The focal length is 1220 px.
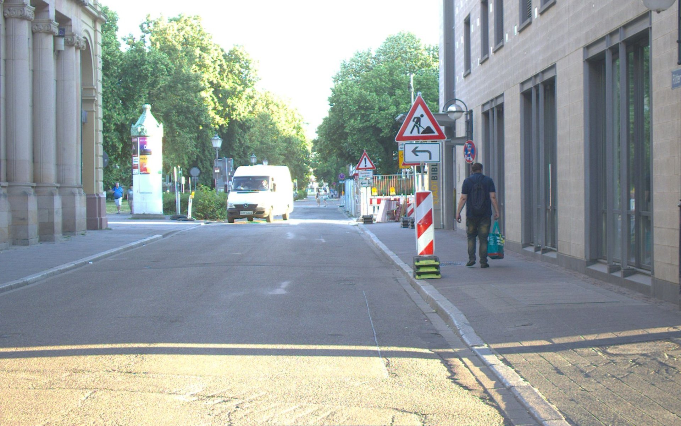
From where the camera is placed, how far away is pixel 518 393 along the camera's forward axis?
9.23 meters

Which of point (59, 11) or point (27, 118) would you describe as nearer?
point (27, 118)

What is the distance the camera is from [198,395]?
9.10 meters

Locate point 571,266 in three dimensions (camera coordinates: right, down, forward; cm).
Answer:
(391, 95, 2038)

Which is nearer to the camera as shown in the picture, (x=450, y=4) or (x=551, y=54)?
(x=551, y=54)

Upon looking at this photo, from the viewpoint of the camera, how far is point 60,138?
1291 inches

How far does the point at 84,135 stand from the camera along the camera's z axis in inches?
1405

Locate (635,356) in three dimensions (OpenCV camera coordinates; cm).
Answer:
(262, 129, 1070)

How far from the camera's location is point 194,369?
10.4 m

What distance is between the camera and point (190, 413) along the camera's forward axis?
27.4ft

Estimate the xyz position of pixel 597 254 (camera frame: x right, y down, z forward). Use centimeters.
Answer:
(391, 68, 1833)

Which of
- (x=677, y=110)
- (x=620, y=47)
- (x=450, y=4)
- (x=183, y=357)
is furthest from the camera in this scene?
(x=450, y=4)

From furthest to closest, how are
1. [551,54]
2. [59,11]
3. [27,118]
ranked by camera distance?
[59,11] > [27,118] > [551,54]

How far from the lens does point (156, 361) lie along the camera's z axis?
1078 cm

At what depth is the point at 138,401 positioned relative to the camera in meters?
8.84

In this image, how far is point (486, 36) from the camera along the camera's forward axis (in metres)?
31.4

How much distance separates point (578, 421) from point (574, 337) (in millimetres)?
4027

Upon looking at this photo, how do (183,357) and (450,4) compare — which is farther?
(450,4)

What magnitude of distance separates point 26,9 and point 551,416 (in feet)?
79.7

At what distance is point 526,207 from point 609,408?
55.4 feet

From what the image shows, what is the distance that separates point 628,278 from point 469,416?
28.3ft

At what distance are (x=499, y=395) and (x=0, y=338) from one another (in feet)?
19.4

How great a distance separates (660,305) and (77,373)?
7.02 meters
